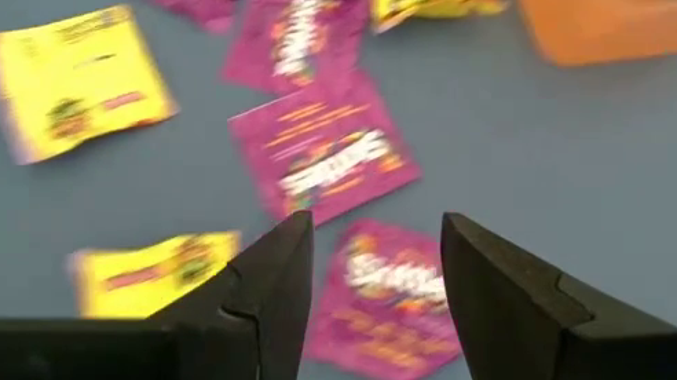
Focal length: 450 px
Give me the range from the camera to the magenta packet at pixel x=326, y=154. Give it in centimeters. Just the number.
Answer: 24
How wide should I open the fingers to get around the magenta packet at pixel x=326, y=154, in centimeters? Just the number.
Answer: 8
